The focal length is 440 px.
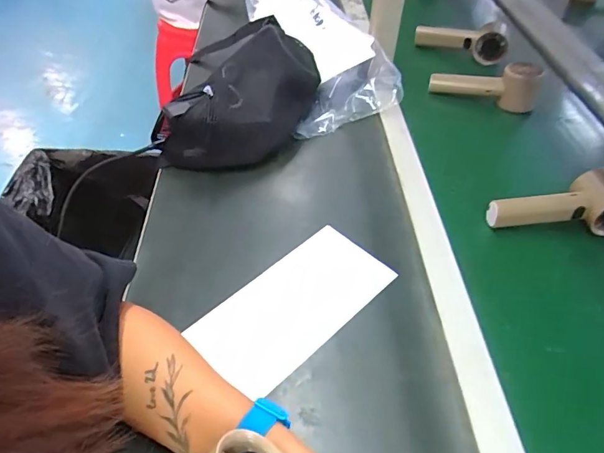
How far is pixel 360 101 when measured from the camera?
2.132 feet

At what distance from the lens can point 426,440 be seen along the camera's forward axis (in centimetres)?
33.9

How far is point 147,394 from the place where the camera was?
0.32m

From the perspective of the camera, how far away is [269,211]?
53.3 centimetres

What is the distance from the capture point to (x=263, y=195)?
0.55 metres

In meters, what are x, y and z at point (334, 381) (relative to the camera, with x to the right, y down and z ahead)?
(0.027, 0.133, 0.379)

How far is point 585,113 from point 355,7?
49.8 centimetres

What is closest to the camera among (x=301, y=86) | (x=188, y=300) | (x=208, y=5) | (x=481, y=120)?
(x=188, y=300)

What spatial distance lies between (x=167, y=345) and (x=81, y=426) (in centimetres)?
12.2

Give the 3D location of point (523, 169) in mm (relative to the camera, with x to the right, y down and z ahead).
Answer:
(346, -89, 690)

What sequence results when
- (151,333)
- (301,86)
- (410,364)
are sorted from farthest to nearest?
(301,86), (410,364), (151,333)

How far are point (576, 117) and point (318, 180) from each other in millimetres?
406

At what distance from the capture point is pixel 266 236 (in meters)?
0.50

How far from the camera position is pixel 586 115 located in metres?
0.65

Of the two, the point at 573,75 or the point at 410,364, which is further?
the point at 573,75

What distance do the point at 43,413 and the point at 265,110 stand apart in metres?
0.45

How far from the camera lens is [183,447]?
0.31 metres

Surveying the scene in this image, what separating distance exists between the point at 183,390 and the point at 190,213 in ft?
0.88

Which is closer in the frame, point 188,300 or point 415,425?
point 415,425

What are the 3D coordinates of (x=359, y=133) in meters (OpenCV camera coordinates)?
(0.081, -0.132, 0.623)

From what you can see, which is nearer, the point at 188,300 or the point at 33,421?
the point at 33,421

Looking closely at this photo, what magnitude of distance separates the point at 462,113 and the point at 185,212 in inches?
18.25

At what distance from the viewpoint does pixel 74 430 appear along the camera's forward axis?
21.0cm
